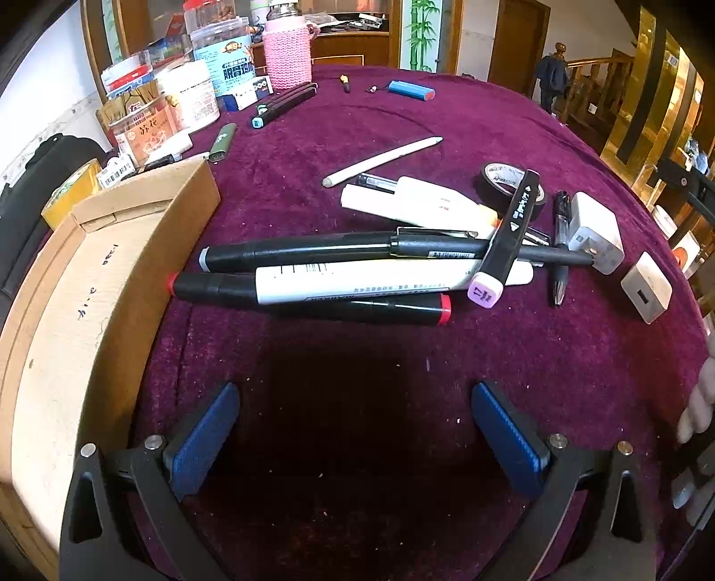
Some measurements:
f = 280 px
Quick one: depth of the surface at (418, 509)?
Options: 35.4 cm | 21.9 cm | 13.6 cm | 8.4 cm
8.4 cm
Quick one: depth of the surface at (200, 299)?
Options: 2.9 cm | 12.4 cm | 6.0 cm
12.4 cm
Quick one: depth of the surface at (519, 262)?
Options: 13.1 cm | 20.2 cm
13.1 cm
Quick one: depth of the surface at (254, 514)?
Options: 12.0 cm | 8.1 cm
8.1 cm
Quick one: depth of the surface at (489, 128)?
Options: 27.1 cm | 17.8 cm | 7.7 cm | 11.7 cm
27.1 cm
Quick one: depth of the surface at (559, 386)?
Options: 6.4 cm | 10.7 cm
10.7 cm
